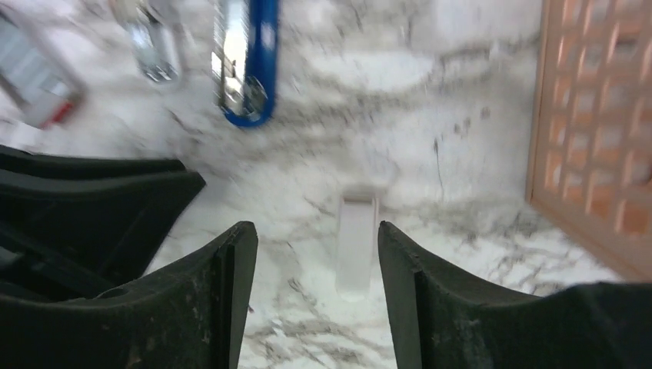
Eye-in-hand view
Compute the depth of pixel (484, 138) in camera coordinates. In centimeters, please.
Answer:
21.5
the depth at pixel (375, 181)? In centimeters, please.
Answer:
23.2
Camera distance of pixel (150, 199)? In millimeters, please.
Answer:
188
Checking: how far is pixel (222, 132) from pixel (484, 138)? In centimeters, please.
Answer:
17.6
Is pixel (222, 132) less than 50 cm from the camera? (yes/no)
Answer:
Yes
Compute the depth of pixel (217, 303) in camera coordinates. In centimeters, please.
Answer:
9.6
